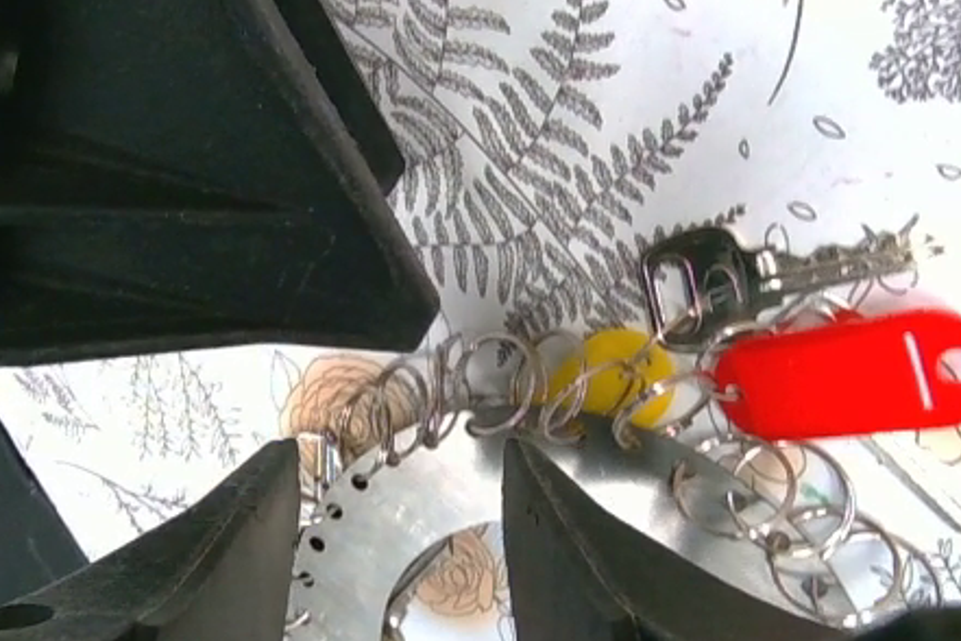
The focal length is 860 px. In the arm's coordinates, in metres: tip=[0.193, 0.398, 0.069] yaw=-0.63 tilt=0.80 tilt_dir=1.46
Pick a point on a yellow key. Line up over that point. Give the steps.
Yellow key: pixel (611, 389)
Going straight down, the gripper lands at: (506, 393)
Gap right in the picture ≈ 0.024 m
Gap up in the picture ≈ 0.004 m
Picture right, in the arm's axes = (cos(yaw), sin(yaw)) = (cos(-0.63), sin(-0.63)) = (0.808, -0.589)
Picture up, in the arm's axes = (-sin(yaw), cos(yaw)) = (0.589, 0.808)
Move = gap right × picture right + gap up × picture up = 0.024 × (0.808, -0.589) + 0.004 × (0.589, 0.808) = (0.022, -0.011) m
Goal = tip + move = (0.193, 0.398) + (0.022, -0.011) = (0.215, 0.387) m
Length of the move = √(0.022² + (-0.011)²) = 0.025 m
Lined up before moving (within 0.02 m)? 0.025 ≥ 0.02, so no
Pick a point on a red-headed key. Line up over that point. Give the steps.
Red-headed key: pixel (911, 371)
Going straight down, the gripper lands at: (506, 393)
Gap right in the picture ≈ 0.078 m
Gap up in the picture ≈ 0.016 m
Picture right, in the arm's axes = (cos(yaw), sin(yaw)) = (cos(-0.63), sin(-0.63)) = (0.808, -0.589)
Picture up, in the arm's axes = (-sin(yaw), cos(yaw)) = (0.589, 0.808)
Move = gap right × picture right + gap up × picture up = 0.078 × (0.808, -0.589) + 0.016 × (0.589, 0.808) = (0.072, -0.033) m
Goal = tip + move = (0.193, 0.398) + (0.072, -0.033) = (0.265, 0.365) m
Length of the move = √(0.072² + (-0.033)²) = 0.079 m
Lined up before moving (within 0.02 m)? 0.079 ≥ 0.02, so no
